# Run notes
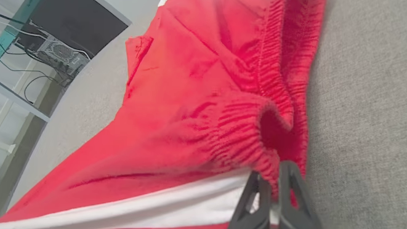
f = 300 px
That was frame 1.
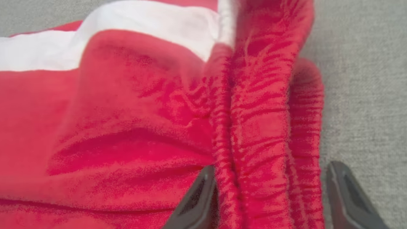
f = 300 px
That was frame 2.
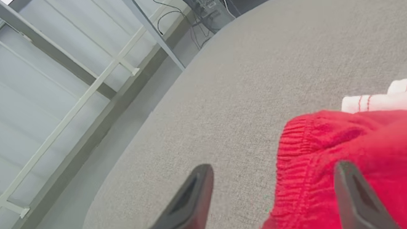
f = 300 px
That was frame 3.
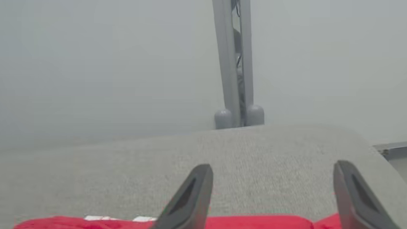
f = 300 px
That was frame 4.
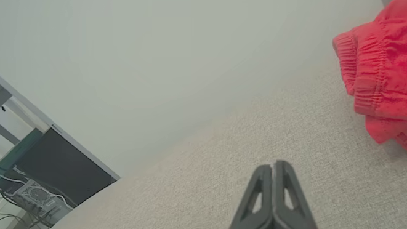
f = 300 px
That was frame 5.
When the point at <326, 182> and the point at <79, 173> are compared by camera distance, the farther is the point at <79, 173>.
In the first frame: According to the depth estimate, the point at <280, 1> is 18.7 cm from the camera.
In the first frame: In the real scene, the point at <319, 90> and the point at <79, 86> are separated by 52.5 cm, point to point.
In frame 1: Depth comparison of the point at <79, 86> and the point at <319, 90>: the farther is the point at <79, 86>.
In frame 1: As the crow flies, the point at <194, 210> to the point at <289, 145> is 6.4 cm.
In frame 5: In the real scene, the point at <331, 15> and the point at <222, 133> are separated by 46.0 cm, point to point.
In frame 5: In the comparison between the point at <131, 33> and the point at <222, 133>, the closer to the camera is the point at <222, 133>.
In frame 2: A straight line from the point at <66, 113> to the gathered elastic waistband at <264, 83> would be 8.9 cm long.
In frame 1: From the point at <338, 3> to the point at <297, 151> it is 11.0 cm.
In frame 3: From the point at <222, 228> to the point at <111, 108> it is 222.1 cm.
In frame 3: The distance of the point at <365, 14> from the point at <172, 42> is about 211.5 cm.
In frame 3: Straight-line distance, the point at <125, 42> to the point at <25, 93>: 72.0 cm.
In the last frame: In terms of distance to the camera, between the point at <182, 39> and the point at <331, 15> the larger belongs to the point at <182, 39>.
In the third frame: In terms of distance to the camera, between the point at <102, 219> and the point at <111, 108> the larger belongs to the point at <111, 108>.
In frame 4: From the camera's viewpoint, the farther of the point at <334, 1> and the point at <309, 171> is the point at <334, 1>.
